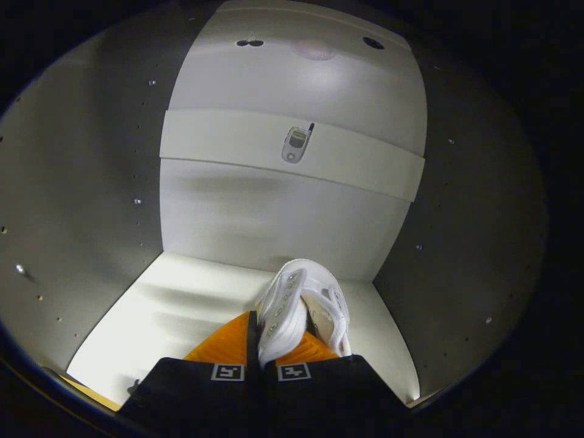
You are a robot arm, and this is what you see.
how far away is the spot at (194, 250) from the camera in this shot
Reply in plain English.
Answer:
I'd say 255 mm.
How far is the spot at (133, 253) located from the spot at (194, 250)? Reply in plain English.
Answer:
approx 92 mm
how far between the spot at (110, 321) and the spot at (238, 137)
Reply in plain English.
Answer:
roughly 268 mm
